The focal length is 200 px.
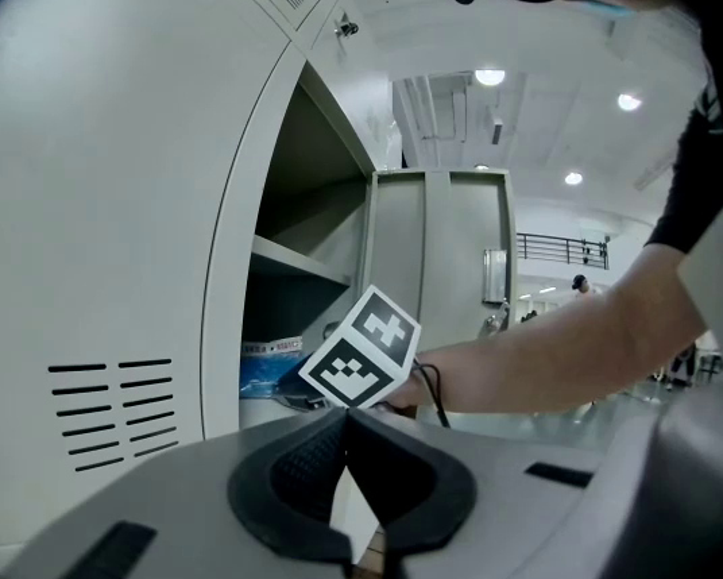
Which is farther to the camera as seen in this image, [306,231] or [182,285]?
[306,231]

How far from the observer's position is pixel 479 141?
4.205 metres

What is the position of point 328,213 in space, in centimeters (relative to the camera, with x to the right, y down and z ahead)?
(-7.7, -18.2, 47.3)

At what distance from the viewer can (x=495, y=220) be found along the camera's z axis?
0.323 meters

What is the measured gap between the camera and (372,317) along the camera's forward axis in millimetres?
161

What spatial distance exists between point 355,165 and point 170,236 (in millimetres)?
374

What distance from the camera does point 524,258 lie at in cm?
546.1

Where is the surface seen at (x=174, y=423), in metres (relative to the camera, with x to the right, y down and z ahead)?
(-0.113, 0.080, 0.079)

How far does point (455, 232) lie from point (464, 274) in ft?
0.245

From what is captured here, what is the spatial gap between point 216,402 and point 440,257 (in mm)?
355

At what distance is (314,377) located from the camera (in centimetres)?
15.5

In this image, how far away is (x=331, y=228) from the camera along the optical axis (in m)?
0.466

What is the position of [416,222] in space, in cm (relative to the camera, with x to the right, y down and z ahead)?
(10.0, -12.3, 36.2)

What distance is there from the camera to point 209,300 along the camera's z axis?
0.359 feet

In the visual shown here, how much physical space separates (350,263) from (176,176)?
0.360m

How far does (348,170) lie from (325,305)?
295mm

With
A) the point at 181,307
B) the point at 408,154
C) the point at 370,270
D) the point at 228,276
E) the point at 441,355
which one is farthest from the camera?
the point at 408,154

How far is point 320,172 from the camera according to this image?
0.410 metres

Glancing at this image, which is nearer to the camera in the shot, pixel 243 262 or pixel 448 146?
pixel 243 262

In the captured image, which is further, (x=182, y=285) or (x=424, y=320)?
(x=424, y=320)

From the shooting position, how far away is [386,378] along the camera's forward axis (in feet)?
0.460

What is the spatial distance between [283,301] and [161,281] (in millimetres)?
431

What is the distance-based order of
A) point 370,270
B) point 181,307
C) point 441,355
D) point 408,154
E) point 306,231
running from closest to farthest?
point 181,307 < point 441,355 < point 370,270 < point 306,231 < point 408,154
